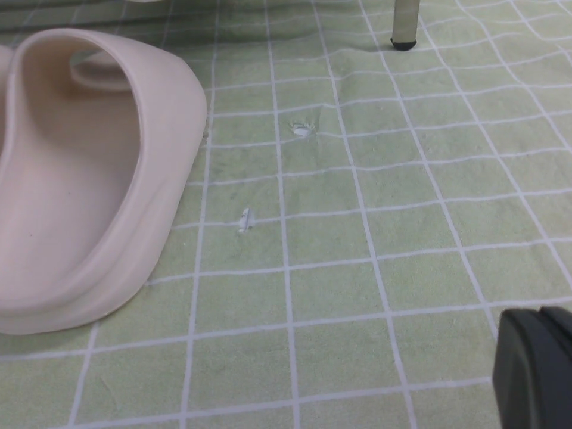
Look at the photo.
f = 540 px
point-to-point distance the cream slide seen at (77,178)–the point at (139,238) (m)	0.080
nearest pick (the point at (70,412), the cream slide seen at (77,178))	point at (70,412)
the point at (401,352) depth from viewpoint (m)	0.252
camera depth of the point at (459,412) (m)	0.228
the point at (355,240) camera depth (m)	0.310
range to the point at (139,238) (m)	0.293
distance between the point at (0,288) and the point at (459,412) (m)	0.225
